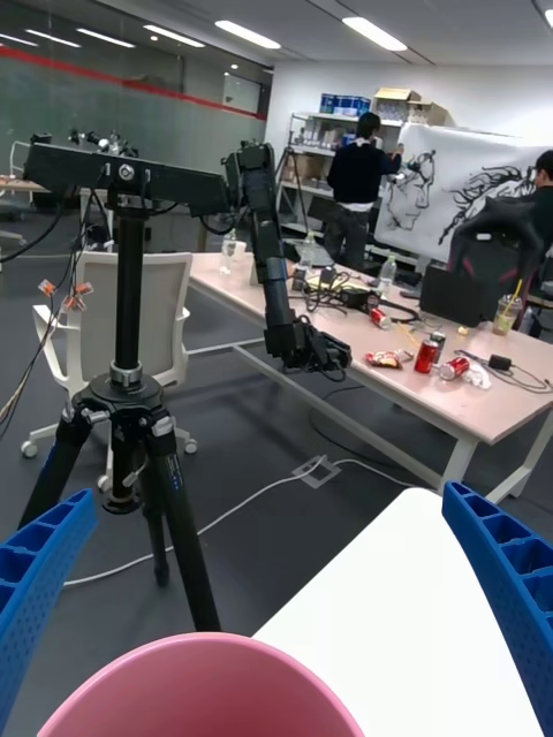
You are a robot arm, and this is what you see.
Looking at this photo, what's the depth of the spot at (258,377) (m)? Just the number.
2.89
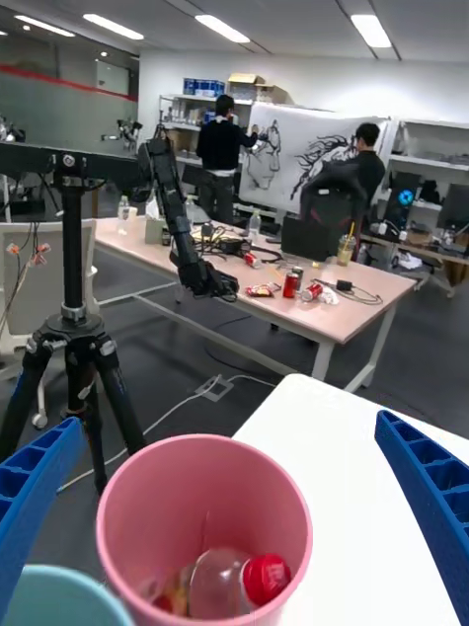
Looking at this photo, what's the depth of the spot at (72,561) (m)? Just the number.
1.22
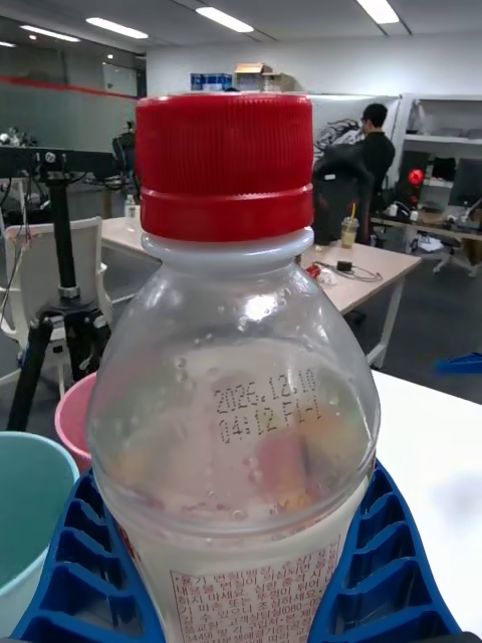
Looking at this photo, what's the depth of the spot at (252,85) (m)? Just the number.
6.59
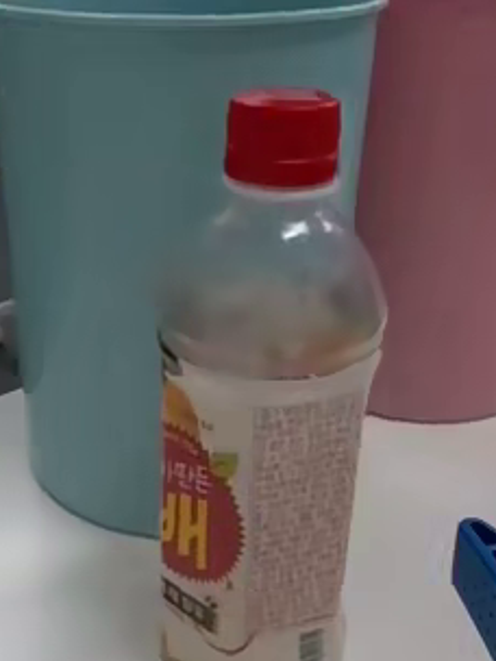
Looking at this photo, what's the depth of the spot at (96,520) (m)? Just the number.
0.38
